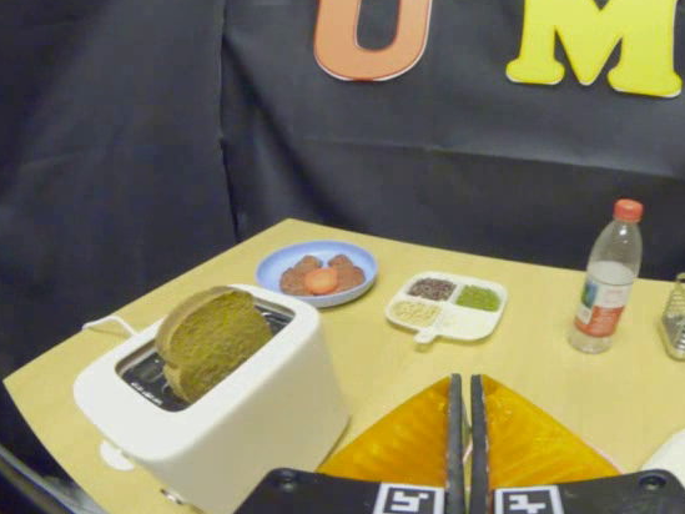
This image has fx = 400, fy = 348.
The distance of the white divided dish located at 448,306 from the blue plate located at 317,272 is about 221 millimeters.
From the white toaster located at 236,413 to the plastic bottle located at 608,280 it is 412 millimeters.
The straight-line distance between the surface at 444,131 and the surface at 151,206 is 732 millimeters.
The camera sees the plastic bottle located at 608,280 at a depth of 388 millimeters.
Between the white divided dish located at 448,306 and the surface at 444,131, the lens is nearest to the white divided dish located at 448,306.
